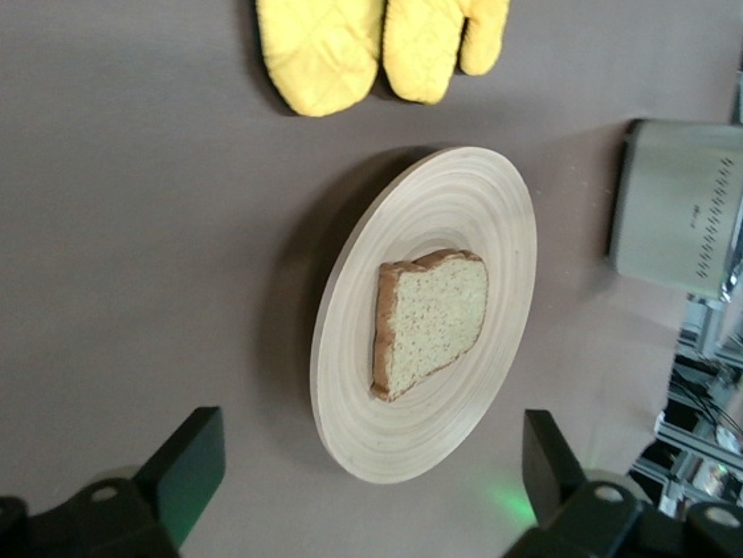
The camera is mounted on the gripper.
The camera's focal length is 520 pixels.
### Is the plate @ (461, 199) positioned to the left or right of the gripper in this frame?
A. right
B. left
A. right

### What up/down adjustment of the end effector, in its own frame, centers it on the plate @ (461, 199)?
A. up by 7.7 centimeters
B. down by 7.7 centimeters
A. up by 7.7 centimeters

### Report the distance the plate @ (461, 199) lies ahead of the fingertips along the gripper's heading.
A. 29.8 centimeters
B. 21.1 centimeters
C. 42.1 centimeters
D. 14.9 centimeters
A. 29.8 centimeters

